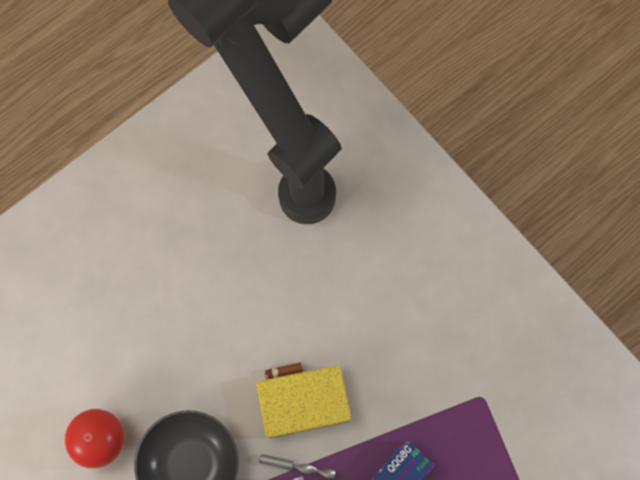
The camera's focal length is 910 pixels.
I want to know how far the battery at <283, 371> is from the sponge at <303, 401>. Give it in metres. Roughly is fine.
Roughly 0.05 metres.
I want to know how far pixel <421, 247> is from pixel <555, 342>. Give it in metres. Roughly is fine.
Roughly 0.22 metres.
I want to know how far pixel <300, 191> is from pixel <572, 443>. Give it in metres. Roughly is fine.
Roughly 0.48 metres.
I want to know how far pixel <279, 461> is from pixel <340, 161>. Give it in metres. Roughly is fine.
Roughly 0.42 metres.
